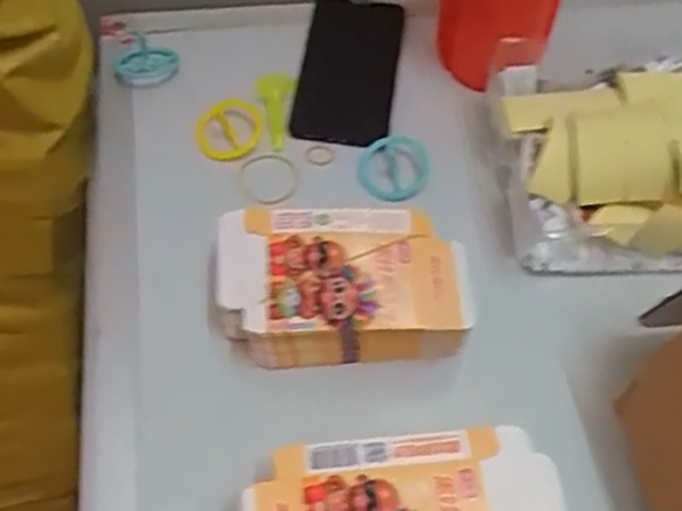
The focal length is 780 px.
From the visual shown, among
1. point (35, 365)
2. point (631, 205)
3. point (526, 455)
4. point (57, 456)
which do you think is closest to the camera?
point (526, 455)

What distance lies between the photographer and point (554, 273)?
524 millimetres

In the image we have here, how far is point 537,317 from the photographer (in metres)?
0.544

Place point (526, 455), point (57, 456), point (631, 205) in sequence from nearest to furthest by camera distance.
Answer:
point (526, 455)
point (631, 205)
point (57, 456)

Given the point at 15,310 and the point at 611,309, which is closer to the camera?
the point at 611,309

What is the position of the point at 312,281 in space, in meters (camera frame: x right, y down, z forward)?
(-0.017, 0.015, 0.453)

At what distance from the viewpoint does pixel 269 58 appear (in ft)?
2.037

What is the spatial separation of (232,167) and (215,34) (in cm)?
13.7

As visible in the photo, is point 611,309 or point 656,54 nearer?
point 611,309

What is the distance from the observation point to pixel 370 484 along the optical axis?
380 millimetres

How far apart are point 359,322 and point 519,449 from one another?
0.112 metres

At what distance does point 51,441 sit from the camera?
0.816 m

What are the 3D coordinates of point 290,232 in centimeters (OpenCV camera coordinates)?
(-3.1, -1.4, 47.1)

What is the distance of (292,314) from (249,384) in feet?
0.860

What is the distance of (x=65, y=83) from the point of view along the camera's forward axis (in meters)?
0.548

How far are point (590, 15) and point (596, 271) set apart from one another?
24.5 cm

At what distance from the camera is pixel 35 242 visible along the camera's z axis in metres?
0.621

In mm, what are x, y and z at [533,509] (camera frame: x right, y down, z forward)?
(95, 125, 376)

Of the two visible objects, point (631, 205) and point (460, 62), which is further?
point (460, 62)

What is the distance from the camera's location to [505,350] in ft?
1.845

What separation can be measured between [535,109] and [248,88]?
216mm

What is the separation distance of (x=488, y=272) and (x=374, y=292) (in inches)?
5.21

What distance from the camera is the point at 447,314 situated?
44.9cm
